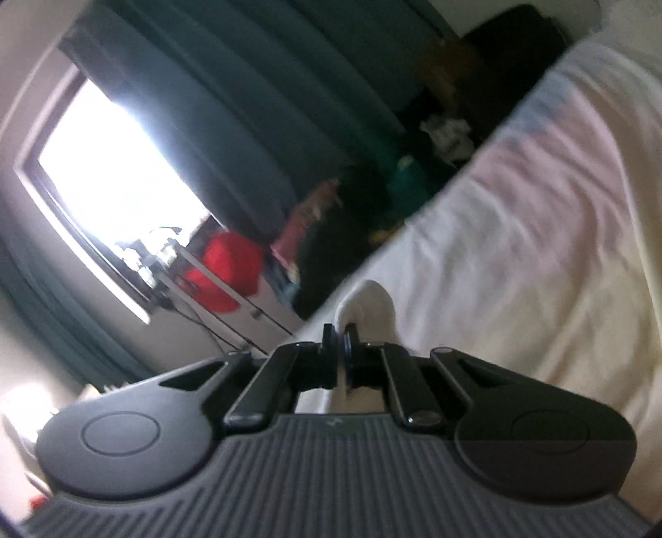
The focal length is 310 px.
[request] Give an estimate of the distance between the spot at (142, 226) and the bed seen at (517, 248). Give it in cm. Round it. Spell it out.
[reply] one hundred seventy-nine centimetres
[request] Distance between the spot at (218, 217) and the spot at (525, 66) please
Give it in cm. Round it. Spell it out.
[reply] one hundred forty-six centimetres
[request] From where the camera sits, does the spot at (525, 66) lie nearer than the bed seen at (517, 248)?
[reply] nope
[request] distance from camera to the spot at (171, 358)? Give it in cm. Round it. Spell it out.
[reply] one hundred sixty-five centimetres
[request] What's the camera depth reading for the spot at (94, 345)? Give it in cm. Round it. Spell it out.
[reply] one hundred forty-eight centimetres
